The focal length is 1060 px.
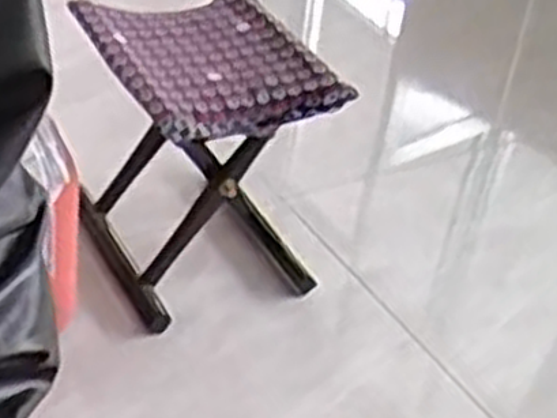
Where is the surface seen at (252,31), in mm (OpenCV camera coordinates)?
(-37, -254, 1515)

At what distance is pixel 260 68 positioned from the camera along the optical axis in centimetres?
144.1

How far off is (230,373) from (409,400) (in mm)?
243

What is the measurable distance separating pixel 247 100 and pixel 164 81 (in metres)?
0.11

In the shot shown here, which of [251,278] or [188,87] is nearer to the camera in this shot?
[188,87]

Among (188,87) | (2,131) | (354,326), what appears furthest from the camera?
(354,326)

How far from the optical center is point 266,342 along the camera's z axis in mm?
1509

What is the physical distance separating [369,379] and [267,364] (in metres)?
0.14

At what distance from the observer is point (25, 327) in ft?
1.19

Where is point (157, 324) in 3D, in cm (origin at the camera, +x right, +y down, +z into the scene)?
(-17.0, 16.2, 148.0)

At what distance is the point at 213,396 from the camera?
140.6cm

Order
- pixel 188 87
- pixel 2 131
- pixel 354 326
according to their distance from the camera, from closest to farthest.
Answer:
1. pixel 2 131
2. pixel 188 87
3. pixel 354 326

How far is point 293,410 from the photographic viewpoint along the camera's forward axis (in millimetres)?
1407

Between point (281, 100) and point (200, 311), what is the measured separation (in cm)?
34.4

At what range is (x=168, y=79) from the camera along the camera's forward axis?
54.07 inches

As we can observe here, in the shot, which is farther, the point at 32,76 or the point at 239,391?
the point at 239,391

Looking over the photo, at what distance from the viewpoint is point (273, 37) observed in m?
1.50

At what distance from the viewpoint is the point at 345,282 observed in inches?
62.46

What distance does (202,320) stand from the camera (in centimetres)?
152.7

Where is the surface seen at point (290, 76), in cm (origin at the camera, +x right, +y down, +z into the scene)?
(1.6, -17.8, 142.2)

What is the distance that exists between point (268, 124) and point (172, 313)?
0.31 m

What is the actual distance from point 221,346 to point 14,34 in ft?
3.90

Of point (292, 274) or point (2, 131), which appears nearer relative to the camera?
point (2, 131)
